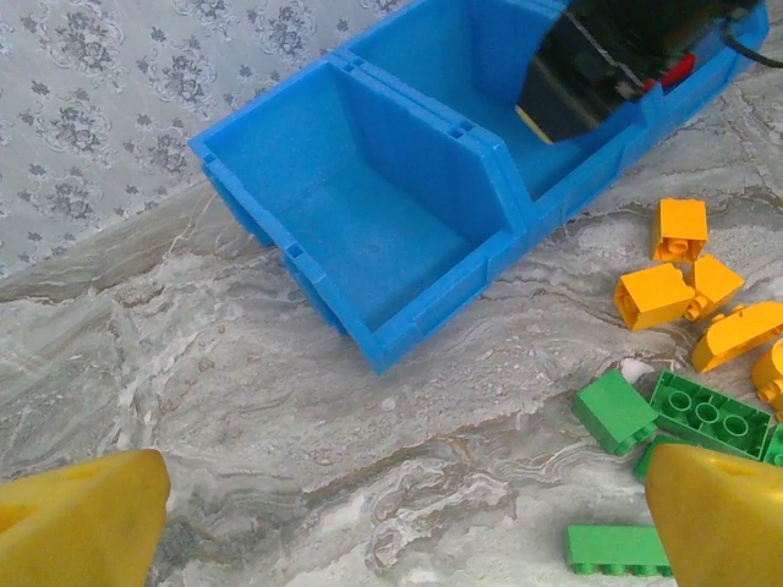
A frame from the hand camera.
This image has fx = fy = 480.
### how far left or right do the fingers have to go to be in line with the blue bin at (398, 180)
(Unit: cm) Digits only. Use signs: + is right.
-0.5

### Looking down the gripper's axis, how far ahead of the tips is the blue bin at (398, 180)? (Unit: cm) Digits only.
39.9

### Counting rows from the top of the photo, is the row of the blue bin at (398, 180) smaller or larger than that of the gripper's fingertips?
smaller

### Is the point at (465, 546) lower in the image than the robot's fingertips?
yes

